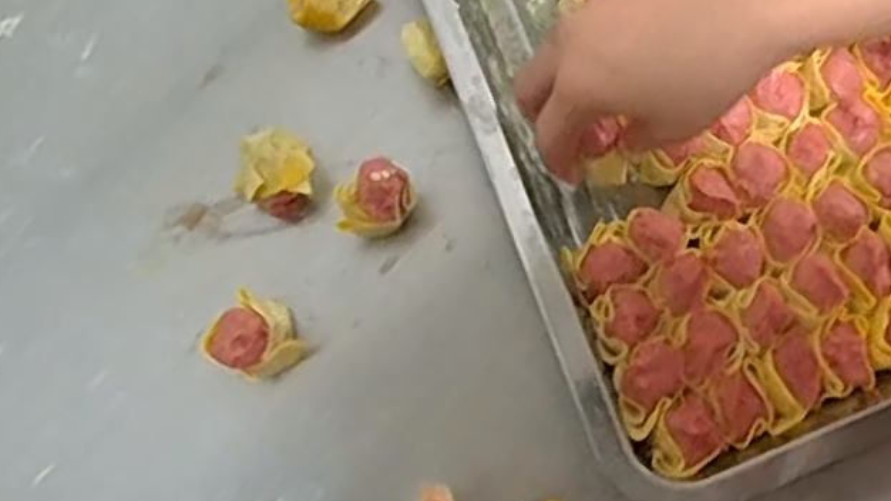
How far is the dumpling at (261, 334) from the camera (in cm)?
44.4
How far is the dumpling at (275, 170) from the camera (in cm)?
46.5
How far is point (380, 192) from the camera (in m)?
0.446
